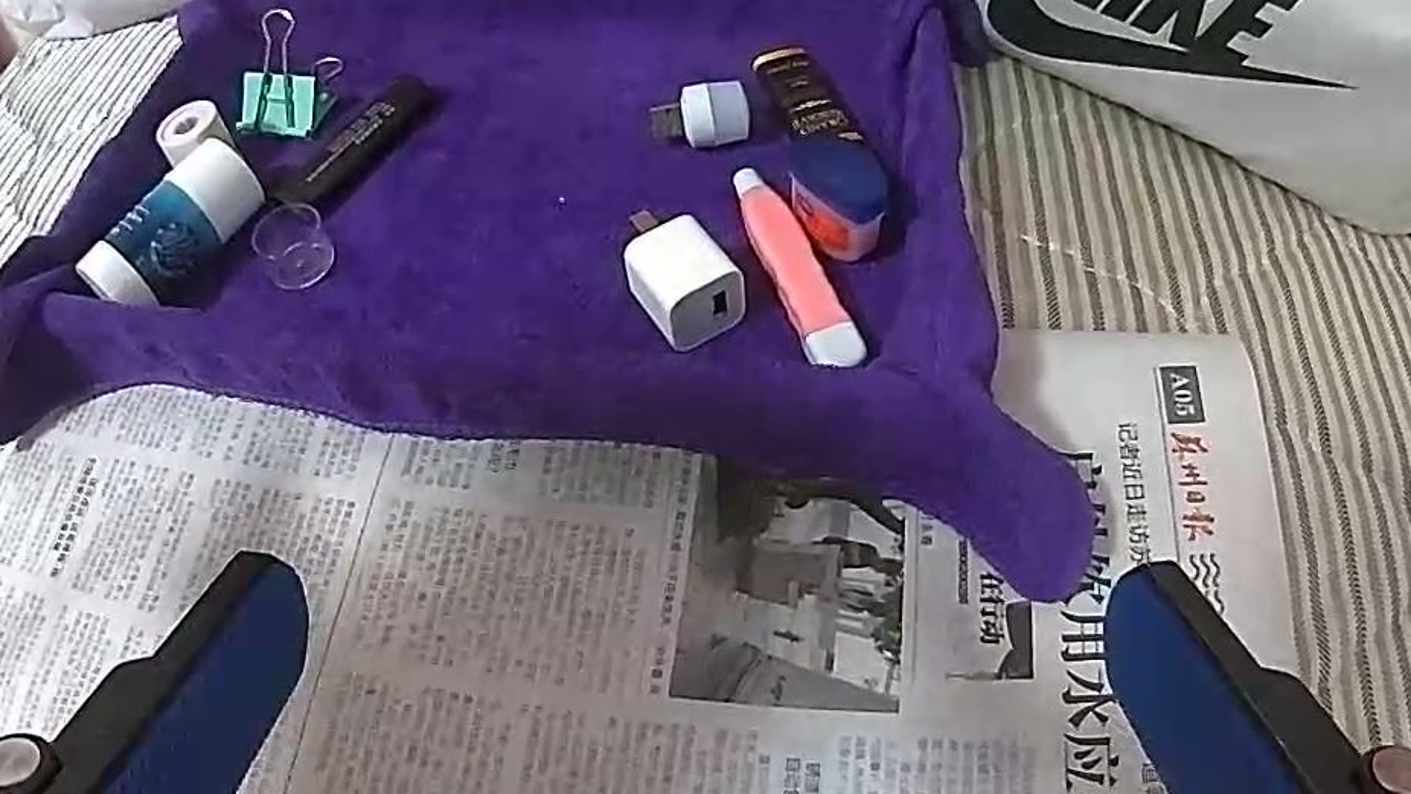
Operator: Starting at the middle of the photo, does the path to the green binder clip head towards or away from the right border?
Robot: away from
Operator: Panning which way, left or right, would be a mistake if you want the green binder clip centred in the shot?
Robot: right
